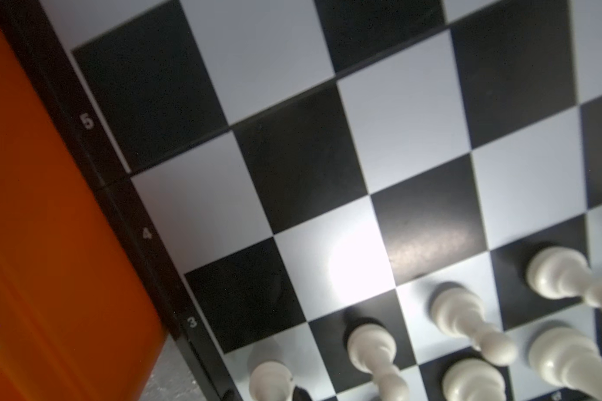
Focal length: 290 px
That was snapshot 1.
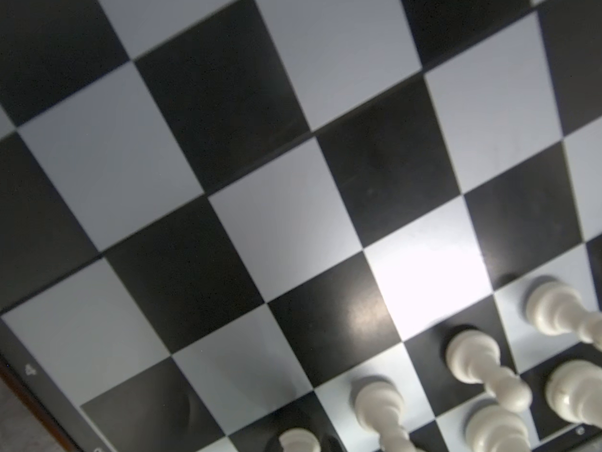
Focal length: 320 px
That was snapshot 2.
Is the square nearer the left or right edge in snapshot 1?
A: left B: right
B: right
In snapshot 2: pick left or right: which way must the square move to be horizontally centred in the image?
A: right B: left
A: right
